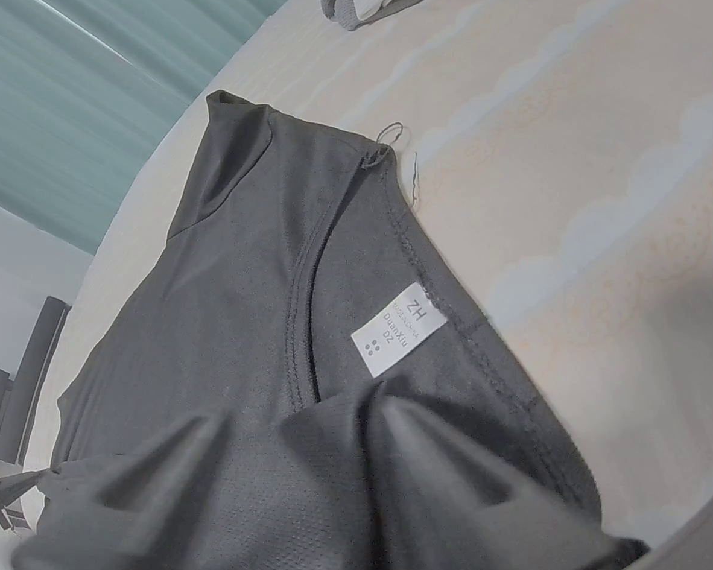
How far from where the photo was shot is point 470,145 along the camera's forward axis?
0.402 ft

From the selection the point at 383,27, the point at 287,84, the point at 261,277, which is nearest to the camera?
the point at 261,277

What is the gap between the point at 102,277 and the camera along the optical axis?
0.571 meters

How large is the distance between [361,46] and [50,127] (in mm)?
2055

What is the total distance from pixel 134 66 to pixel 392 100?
5.436 feet

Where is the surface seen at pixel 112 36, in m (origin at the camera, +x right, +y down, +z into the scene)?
(-1.083, -1.135, 0.872)

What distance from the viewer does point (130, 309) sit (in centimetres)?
29.3

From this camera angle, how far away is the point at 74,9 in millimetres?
694

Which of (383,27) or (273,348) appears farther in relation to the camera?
(383,27)

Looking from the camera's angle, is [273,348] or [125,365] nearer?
[273,348]

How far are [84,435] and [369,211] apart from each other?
1.225ft

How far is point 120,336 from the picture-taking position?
0.283 metres

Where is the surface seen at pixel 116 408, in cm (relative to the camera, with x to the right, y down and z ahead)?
(-20.8, 11.8, 22.1)

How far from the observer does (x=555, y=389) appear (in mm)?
77

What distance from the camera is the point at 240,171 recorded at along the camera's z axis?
24.0 cm

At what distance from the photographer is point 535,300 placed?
0.293 feet

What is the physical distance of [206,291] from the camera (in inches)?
7.99

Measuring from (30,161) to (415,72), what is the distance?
2.395 m

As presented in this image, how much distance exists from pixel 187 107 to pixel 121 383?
62.35 inches

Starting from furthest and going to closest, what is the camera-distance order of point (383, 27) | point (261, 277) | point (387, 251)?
point (383, 27)
point (261, 277)
point (387, 251)

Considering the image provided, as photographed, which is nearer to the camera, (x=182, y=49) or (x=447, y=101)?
(x=447, y=101)

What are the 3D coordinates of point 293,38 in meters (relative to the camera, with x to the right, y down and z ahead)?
(-0.086, -0.391, 0.398)

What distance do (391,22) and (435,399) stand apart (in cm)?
27.8
